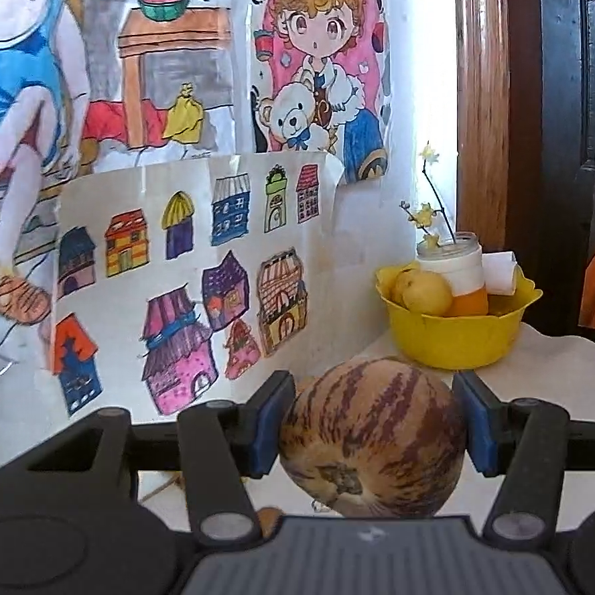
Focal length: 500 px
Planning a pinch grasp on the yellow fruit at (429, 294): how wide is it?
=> approx. 57 millimetres
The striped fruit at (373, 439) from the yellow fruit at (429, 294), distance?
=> approx. 458 millimetres
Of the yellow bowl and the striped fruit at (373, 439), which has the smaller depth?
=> the striped fruit
